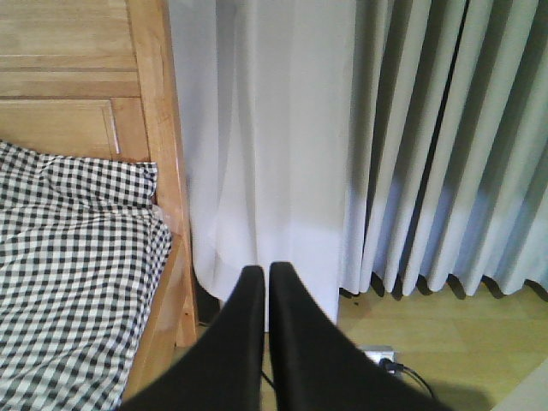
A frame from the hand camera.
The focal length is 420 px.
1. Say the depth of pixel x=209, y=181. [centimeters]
About 107.5cm
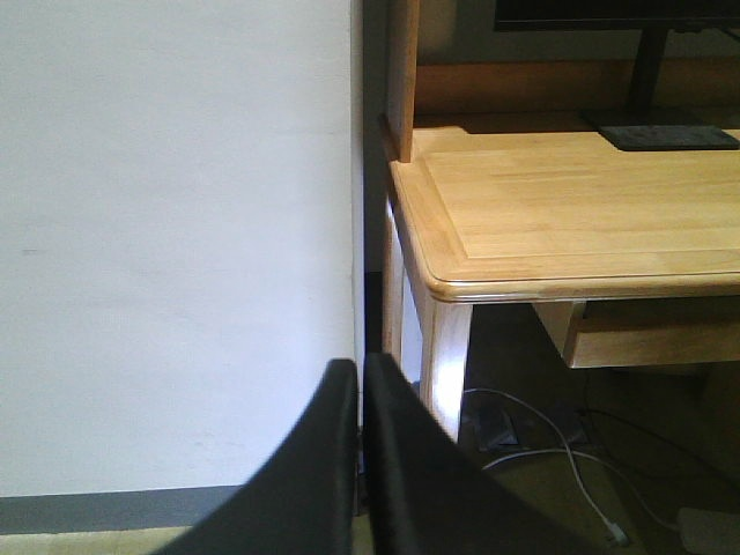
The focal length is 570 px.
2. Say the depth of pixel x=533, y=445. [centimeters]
About 127.9cm
